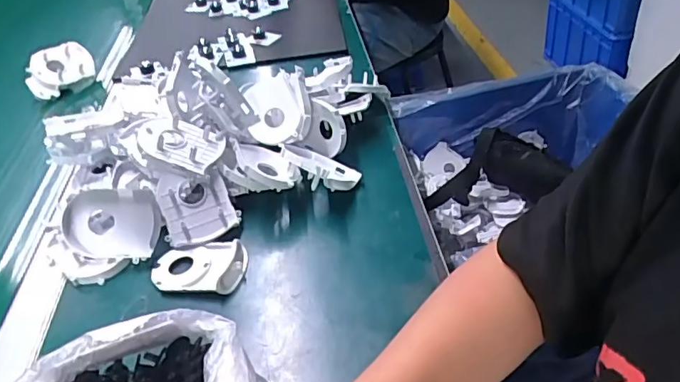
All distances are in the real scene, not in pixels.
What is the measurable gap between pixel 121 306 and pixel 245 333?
124mm

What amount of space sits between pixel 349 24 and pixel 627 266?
28.09 inches

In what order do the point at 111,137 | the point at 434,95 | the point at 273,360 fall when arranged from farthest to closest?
the point at 434,95
the point at 111,137
the point at 273,360

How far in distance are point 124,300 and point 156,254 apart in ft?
0.19

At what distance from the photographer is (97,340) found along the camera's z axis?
1.303 ft

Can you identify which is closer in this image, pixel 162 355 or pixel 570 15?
pixel 162 355

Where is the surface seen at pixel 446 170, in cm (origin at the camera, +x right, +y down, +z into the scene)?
(20.1, -3.8, 100.0)

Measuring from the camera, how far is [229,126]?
557 millimetres

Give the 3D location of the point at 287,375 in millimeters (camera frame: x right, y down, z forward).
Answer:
(-40, 142, 420)

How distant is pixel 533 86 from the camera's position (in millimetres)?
945

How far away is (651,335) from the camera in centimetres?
23.9

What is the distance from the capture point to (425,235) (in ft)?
1.69

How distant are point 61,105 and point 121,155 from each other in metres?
0.32

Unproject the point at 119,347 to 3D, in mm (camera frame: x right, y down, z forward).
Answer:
(-158, 113, 405)

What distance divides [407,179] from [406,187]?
1.5cm

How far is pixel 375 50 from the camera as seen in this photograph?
4.178ft

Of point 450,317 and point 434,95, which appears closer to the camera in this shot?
point 450,317

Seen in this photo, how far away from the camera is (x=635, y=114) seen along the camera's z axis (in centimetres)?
28.7

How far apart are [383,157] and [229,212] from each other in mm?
184

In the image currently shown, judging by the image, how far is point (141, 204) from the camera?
0.53 meters

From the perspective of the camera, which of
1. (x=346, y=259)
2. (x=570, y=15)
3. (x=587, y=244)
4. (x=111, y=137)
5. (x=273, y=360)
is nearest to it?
(x=587, y=244)

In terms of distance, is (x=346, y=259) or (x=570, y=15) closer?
(x=346, y=259)

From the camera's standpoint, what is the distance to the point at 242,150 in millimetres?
580
